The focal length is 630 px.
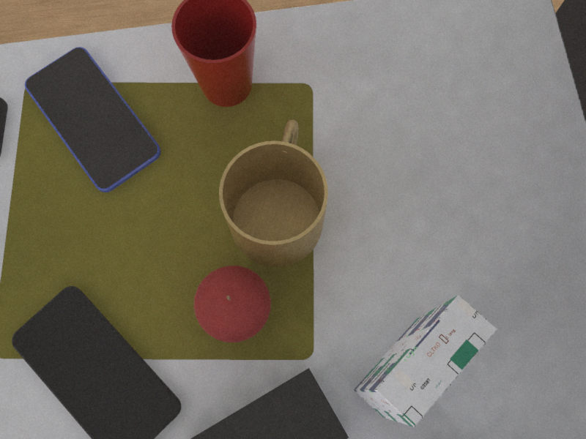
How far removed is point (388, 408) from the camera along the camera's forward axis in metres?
0.459

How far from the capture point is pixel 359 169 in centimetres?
63.8

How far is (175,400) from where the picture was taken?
0.572 meters

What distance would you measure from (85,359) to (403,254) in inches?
12.35

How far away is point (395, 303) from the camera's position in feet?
1.977

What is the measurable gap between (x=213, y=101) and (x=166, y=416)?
310mm

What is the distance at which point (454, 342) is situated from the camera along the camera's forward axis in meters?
0.435

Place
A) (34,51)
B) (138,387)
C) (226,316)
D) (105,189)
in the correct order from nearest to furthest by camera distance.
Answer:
(226,316) < (138,387) < (105,189) < (34,51)

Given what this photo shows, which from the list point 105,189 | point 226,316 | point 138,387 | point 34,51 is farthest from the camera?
point 34,51

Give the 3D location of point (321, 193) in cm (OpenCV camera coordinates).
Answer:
(2.5, -2.3, 56.6)

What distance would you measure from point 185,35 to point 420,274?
0.316 m

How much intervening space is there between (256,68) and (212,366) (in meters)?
0.309

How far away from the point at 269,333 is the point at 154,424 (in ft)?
0.426

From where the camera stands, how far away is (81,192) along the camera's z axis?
631 millimetres

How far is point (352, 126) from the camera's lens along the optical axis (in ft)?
2.132

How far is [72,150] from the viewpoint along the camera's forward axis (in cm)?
63.4

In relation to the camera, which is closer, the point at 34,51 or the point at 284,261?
the point at 284,261

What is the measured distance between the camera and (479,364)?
58.8 cm

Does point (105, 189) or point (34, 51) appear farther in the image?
point (34, 51)

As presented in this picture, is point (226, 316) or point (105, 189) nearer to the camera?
point (226, 316)

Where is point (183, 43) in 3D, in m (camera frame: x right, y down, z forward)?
(-0.100, -0.161, 0.580)

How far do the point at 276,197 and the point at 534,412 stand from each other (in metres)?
0.311

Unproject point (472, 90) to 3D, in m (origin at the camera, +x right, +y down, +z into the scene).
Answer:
(0.187, -0.135, 0.660)
